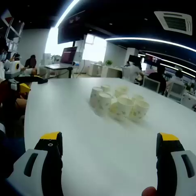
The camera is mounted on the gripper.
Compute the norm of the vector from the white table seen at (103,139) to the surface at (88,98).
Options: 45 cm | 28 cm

28 cm

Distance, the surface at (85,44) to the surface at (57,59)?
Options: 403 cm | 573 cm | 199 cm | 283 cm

283 cm

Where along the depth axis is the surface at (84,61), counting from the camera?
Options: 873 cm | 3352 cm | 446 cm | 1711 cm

446 cm

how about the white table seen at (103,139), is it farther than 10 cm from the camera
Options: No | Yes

Yes

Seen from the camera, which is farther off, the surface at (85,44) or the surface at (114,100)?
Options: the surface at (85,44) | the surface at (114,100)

the surface at (85,44)

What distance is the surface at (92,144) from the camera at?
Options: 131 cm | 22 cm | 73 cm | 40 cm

22 cm

